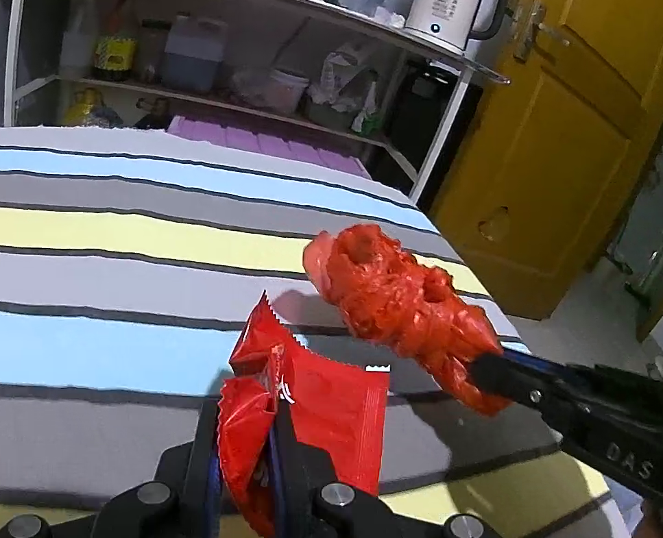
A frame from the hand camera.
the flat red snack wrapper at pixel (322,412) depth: 0.148 m.
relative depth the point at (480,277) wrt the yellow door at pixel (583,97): 0.336 m.
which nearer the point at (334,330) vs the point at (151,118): The point at (334,330).
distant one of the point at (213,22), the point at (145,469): The point at (213,22).
